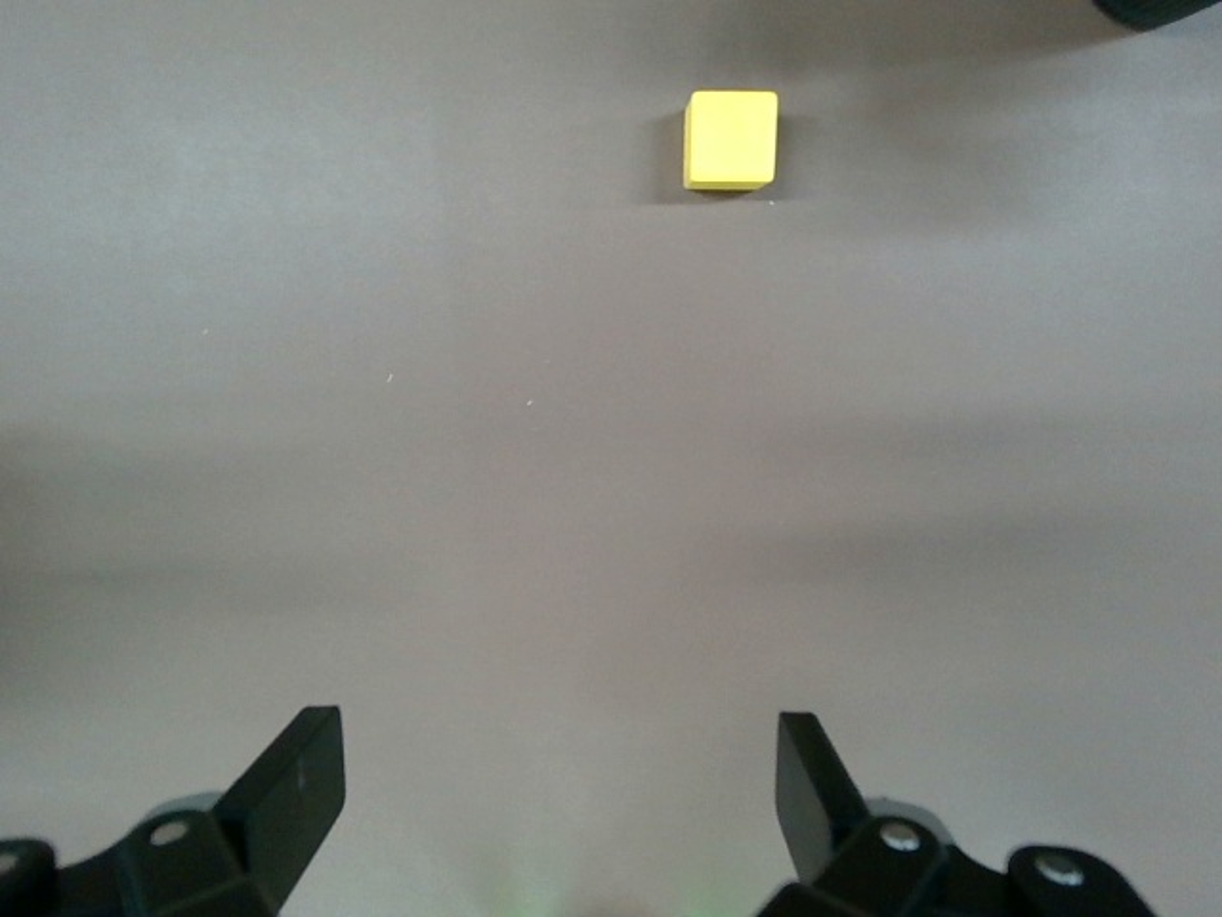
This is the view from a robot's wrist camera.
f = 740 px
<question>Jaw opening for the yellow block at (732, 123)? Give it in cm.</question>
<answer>5.2 cm</answer>
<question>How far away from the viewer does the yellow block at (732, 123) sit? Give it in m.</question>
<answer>0.422 m</answer>
